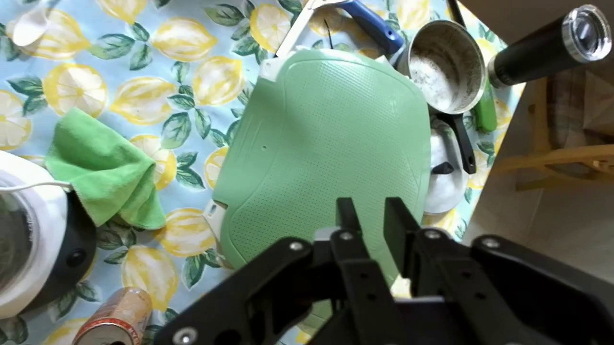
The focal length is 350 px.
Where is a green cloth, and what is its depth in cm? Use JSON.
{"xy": [94, 161], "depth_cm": 44.3}
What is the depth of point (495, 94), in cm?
69.3
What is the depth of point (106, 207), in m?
0.42
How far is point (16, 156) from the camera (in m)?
0.43
